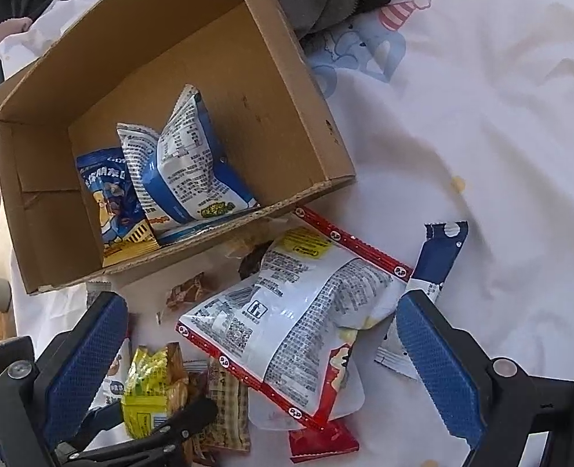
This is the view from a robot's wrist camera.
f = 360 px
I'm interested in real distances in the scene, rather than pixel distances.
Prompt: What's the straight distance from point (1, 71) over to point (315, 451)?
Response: 76.9 centimetres

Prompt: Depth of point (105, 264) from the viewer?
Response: 31.6 centimetres

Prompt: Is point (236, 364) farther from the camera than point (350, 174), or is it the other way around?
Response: point (350, 174)

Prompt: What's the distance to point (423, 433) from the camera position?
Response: 17.6 centimetres

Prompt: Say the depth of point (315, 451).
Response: 19.4 centimetres

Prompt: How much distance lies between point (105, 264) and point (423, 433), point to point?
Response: 30.5 centimetres

